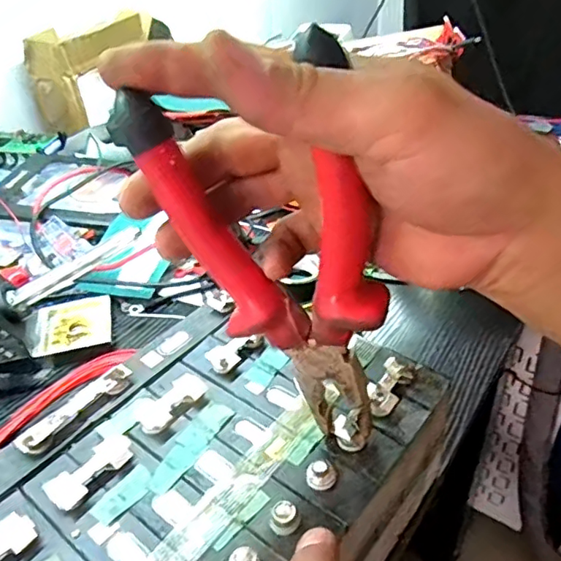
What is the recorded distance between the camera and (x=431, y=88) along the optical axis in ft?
0.556

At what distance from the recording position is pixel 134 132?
0.739 feet

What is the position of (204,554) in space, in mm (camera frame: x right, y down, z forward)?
(-35, 126, 253)

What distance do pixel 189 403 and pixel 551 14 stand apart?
1410mm

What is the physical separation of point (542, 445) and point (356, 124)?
2.507 feet

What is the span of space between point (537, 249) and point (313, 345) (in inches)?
4.19

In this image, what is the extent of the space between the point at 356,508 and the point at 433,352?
0.762ft

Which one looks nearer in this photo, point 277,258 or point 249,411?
point 277,258

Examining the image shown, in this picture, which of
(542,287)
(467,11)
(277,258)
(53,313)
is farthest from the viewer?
(467,11)

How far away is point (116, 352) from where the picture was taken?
500 mm

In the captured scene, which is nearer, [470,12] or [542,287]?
[542,287]

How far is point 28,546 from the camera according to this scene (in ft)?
0.852

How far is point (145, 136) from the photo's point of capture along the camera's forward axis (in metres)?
0.227

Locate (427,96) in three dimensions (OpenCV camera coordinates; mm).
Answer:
(45, -56, 169)

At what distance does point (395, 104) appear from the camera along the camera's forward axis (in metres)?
0.166

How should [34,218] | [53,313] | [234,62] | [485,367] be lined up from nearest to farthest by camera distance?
[234,62]
[485,367]
[53,313]
[34,218]

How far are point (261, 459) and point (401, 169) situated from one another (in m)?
0.182

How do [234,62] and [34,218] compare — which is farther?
[34,218]

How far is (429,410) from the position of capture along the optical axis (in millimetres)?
306

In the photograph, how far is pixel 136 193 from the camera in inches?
9.45

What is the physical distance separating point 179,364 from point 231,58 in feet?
0.744

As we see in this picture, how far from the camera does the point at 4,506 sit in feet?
0.916

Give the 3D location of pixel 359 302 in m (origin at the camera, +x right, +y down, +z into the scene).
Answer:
(0.034, 0.009, 0.238)
